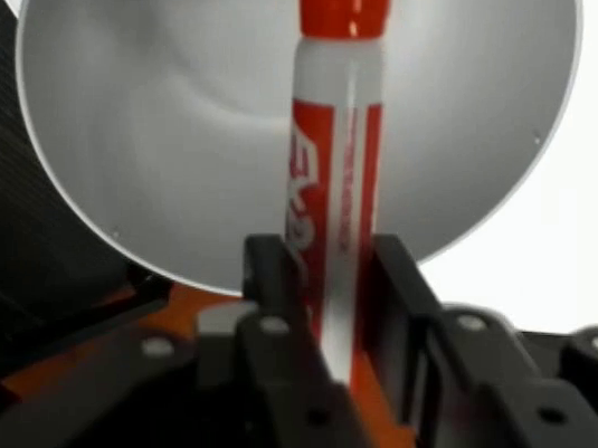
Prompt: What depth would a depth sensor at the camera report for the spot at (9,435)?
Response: 97 mm.

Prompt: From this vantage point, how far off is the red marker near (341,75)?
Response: 146 mm.

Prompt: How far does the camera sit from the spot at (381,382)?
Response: 162 mm.

